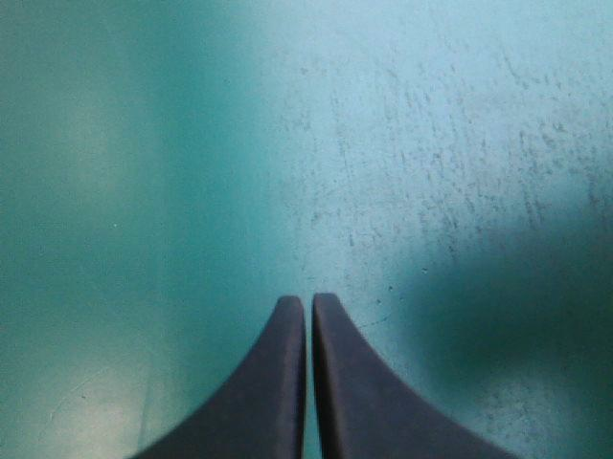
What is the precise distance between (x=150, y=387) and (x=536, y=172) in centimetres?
33.3

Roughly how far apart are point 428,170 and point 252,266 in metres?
0.159

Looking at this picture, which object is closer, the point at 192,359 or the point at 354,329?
the point at 354,329

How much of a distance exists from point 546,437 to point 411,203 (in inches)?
7.29

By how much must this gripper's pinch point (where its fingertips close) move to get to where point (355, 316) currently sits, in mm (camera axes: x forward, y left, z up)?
(228, -37, -50)

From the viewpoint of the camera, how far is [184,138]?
0.389 metres

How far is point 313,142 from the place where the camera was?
0.387 metres

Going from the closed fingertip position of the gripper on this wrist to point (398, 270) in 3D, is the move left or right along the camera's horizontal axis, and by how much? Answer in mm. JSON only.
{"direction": "right", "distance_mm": 71}

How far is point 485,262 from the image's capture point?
14.12 inches

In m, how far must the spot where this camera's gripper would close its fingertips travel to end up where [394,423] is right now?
0.056

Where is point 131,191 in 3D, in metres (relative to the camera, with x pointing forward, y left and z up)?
(0.376, 0.135, 0.011)

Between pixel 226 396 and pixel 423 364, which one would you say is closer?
pixel 226 396

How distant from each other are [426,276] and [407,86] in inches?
6.34

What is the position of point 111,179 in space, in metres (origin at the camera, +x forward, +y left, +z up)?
(0.379, 0.152, 0.021)

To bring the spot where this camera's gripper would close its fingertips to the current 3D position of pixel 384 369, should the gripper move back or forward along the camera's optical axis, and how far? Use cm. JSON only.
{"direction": "back", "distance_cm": 3.8}

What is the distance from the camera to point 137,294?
13.89 inches

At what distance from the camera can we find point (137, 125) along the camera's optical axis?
1.288 ft

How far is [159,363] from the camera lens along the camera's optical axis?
0.339 metres

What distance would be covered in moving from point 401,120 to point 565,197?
0.140 meters

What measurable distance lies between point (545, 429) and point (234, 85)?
1.143ft

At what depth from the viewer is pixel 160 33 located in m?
0.418

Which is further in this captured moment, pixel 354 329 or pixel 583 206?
pixel 583 206

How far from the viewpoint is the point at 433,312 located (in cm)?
34.8

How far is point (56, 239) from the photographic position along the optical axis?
1.198ft

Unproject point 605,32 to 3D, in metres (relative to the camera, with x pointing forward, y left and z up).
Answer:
(0.413, -0.262, 0.150)
